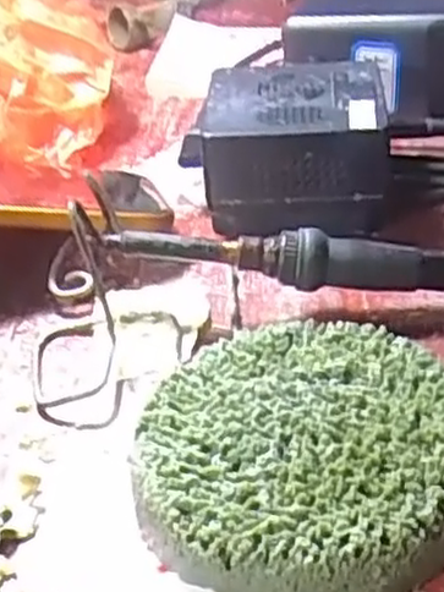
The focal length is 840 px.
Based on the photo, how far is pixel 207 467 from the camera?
0.771 ft

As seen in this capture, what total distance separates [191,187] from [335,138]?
0.086 meters

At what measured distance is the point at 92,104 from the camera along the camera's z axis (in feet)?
1.468

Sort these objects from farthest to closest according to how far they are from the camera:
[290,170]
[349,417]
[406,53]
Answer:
[406,53]
[290,170]
[349,417]

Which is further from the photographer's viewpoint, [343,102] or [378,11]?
[378,11]

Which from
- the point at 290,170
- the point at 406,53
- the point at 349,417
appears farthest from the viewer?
the point at 406,53

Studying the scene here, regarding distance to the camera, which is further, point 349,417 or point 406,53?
point 406,53

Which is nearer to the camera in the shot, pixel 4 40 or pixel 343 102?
pixel 343 102

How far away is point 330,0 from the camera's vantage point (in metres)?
0.427

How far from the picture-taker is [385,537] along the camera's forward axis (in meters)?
0.211

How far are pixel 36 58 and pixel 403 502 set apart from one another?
1.045 feet

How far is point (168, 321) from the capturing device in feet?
1.061

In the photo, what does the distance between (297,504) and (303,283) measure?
108mm

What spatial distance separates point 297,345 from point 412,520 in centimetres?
8.0

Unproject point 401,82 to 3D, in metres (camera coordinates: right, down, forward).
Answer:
(0.090, -0.105, 0.429)

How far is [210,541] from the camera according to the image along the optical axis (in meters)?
0.219

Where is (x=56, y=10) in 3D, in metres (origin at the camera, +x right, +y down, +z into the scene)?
(-0.081, -0.141, 0.458)

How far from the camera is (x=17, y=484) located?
0.872 feet

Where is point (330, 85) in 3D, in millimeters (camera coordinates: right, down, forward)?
(48, -91, 380)

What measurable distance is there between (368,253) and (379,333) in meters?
0.043

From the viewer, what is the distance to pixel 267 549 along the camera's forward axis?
0.213m

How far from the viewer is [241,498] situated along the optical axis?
8.85 inches

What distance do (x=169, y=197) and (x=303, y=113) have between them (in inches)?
3.30
